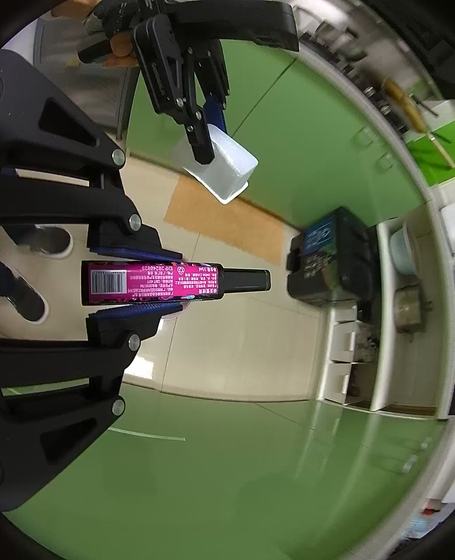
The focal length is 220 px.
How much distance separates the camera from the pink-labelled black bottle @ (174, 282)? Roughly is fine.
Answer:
4 inches from the camera.
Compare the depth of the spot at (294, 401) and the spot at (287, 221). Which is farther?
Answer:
The farther one is the spot at (287, 221).
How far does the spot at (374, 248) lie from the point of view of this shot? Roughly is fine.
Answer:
That's 36 inches.
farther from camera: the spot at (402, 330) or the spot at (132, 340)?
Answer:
I'd go with the spot at (402, 330).
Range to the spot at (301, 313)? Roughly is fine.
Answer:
About 43 inches from the camera.
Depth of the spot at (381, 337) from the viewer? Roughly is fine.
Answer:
30 inches, roughly.
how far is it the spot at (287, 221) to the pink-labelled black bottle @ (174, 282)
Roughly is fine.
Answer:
Estimated: 44 inches.
